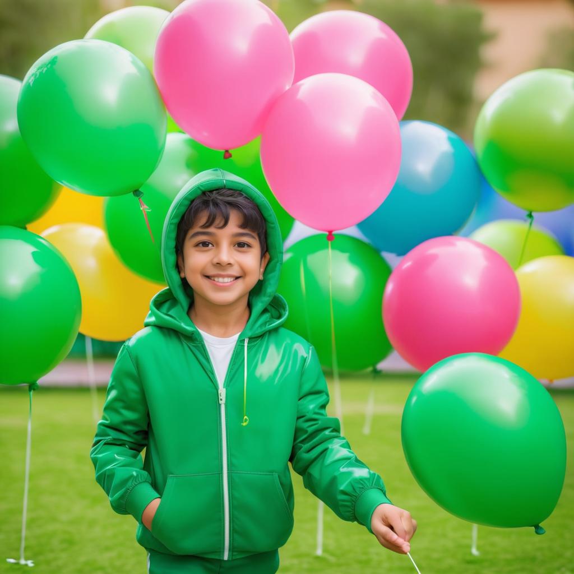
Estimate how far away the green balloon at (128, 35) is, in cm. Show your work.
Opposite edges: (85, 35), (153, 71)
Physical size ≈ 25.0 cm
Size in the image = √((153 - 85)² + (71 - 35)²) = 77 px
Focal length ≈ 720 px
Distance = focal length · physical size / size in the image = 720 · 25.0 / 77 = 233.8 cm
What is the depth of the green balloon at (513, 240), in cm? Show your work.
Opposite edges: (469, 236), (564, 253)
Physical size ≈ 34.9 cm
Size in the image = √((564 - 469)² + (253 - 236)²) = 97 px
Distance = focal length · physical size / size in the image = 720 · 34.9 / 97 = 259.1 cm
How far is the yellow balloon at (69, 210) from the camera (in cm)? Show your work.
Opposite edges: (27, 227), (102, 219)
Physical size ≈ 29.8 cm
Size in the image = √((102 - 27)² + (227 - 219)²) = 75 px
Distance = focal length · physical size / size in the image = 720 · 29.8 / 75 = 286.1 cm
